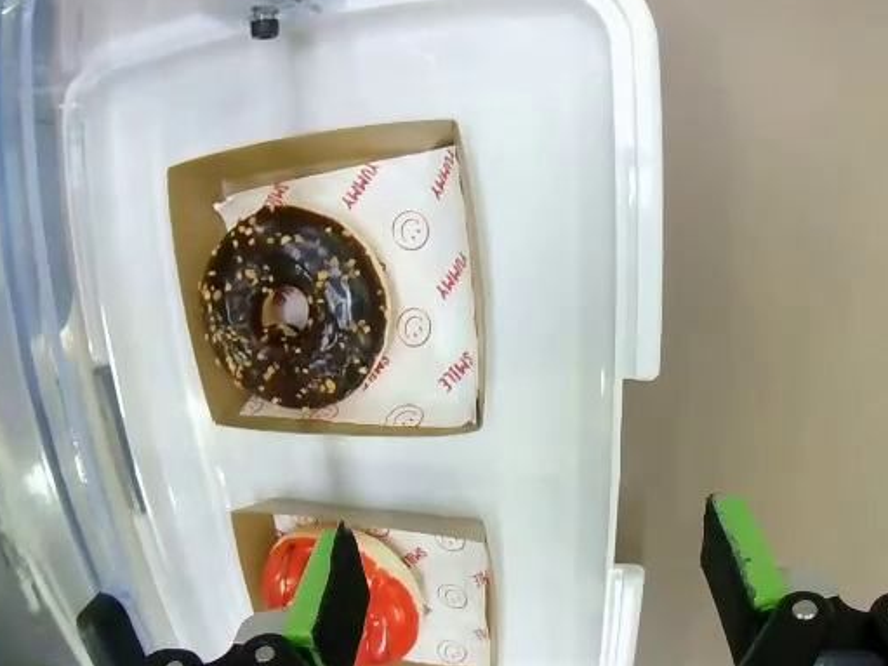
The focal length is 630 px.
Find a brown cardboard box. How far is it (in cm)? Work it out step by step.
Pixel: (204, 181)
Opposite edges: (312, 134), (348, 433)
Size in pixels = sqrt((348 - 312)^2 + (433 - 134)^2) = 301 px
Physical size ≈ 13.8 cm
Distance from the camera = focal length * physical size / size in pixels = 630 * 13.8 / 301 = 28.9 cm
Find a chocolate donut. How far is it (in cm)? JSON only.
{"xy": [308, 367], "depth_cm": 27.8}
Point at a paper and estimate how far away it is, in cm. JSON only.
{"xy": [450, 569], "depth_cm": 32.8}
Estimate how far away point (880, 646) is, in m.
0.081
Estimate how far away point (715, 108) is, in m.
0.246
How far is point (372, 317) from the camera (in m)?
0.274
